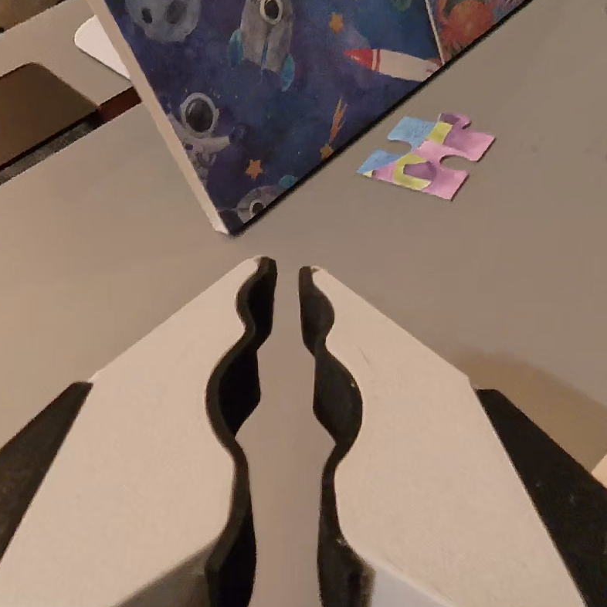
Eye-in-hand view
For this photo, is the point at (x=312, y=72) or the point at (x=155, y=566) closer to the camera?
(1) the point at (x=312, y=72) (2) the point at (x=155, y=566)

2

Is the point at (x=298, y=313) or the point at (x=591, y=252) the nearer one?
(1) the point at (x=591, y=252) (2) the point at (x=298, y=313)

2

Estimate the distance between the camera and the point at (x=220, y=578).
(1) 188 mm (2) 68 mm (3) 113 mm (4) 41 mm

2

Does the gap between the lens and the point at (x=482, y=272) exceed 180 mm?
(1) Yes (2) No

1

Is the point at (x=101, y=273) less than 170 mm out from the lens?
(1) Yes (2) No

2

